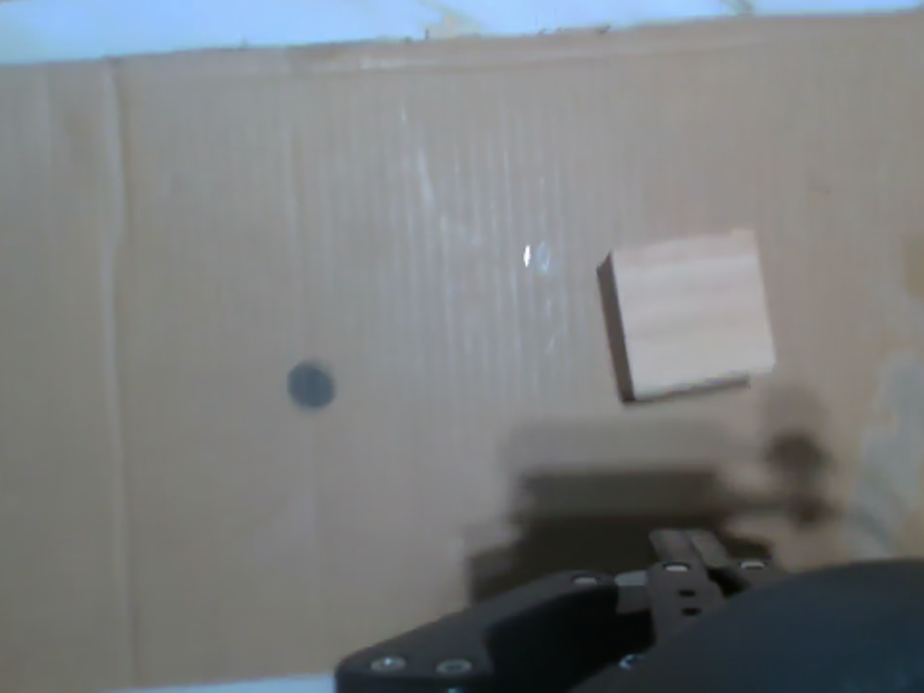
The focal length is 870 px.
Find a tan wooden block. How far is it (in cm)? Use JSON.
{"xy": [686, 301], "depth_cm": 35.7}
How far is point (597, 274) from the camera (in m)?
0.42
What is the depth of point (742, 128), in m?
0.42
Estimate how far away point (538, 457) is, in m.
0.42
